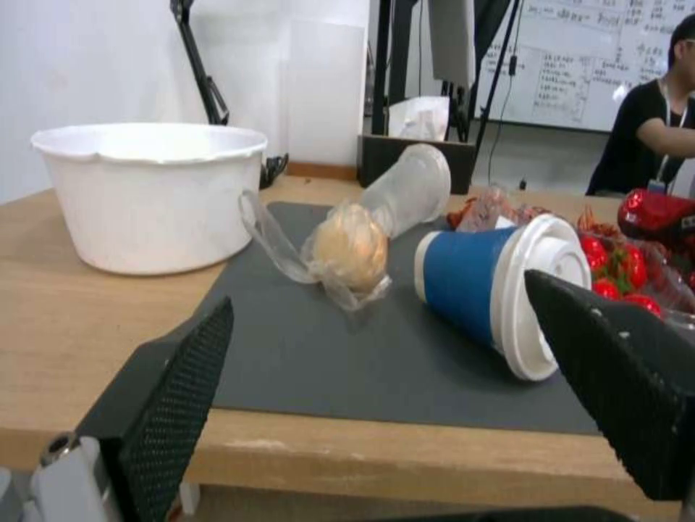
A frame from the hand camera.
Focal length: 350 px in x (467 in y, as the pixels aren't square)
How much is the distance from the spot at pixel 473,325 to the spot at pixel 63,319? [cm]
32.5cm.
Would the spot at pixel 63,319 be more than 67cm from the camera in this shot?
No.
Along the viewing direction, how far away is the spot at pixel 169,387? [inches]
3.2in.
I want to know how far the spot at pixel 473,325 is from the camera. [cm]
26.9cm.
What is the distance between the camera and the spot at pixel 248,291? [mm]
335mm.
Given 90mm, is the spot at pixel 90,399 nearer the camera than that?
No.
